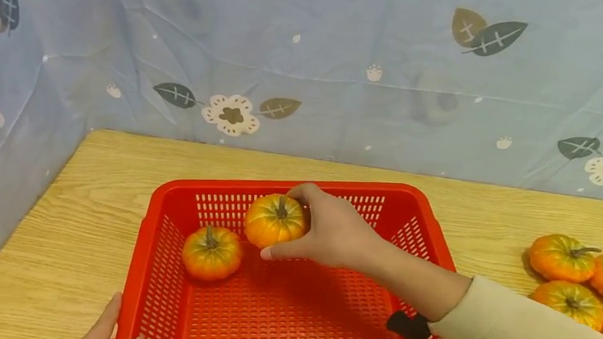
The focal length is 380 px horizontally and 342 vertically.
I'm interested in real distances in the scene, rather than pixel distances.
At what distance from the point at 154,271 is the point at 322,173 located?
327mm

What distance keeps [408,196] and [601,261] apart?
29.7 centimetres

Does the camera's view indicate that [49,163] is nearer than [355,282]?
No

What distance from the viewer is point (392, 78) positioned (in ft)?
1.790

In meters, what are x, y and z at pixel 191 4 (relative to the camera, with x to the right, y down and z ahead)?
(-0.137, -0.225, 0.493)

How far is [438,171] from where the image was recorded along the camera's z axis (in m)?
0.666

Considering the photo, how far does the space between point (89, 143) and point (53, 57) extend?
0.532 ft

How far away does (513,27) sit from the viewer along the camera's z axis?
1.579 feet

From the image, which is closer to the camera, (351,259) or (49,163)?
(351,259)

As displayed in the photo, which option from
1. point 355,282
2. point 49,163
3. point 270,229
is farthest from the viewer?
point 49,163

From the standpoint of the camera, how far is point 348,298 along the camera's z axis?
18.93 inches

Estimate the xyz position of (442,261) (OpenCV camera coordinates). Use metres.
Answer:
(0.161, 0.117, 0.424)

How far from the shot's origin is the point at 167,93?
0.606 m

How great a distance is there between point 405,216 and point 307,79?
25.4 cm

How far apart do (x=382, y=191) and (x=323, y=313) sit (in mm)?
192

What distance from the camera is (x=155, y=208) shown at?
43.5 cm

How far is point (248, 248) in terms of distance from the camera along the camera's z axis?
21.09 inches

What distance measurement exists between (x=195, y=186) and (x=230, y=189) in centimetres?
4.3

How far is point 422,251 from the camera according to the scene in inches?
17.78

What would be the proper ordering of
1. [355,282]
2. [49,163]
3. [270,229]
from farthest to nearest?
1. [49,163]
2. [355,282]
3. [270,229]

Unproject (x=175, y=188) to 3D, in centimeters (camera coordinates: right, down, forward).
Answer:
(-15.5, 2.6, 46.2)

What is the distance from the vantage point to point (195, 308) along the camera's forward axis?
452 millimetres
